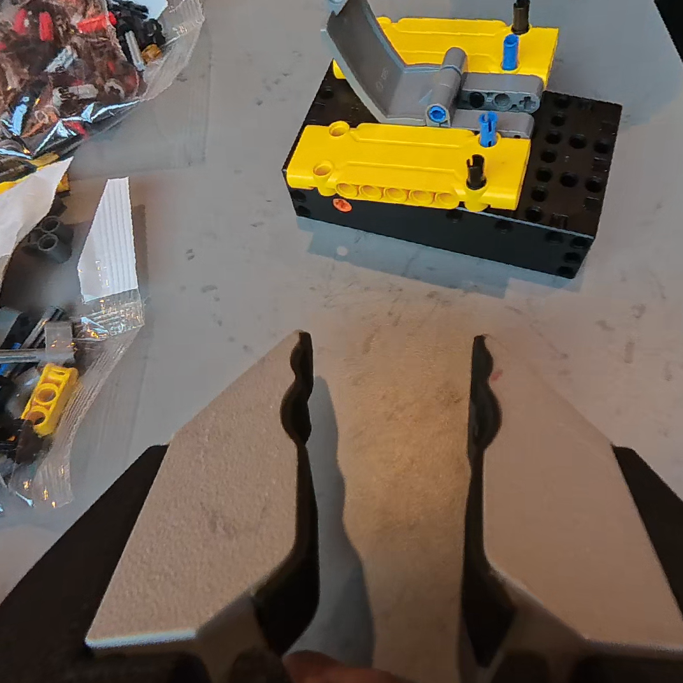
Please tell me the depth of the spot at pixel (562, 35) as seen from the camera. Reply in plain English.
Maybe 22.5 cm.
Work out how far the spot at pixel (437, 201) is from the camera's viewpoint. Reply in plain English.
About 15.5 cm from the camera.
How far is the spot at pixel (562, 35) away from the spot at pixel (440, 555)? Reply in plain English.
About 22.0 cm.
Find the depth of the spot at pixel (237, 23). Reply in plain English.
The camera is 25.3 cm from the spot at pixel (237, 23).
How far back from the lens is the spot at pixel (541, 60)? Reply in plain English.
Somewhere near 16.4 cm.
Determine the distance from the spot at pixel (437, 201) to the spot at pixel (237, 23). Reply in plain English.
Around 15.9 cm.
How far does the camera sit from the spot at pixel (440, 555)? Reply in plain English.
Roughly 14.4 cm from the viewpoint.
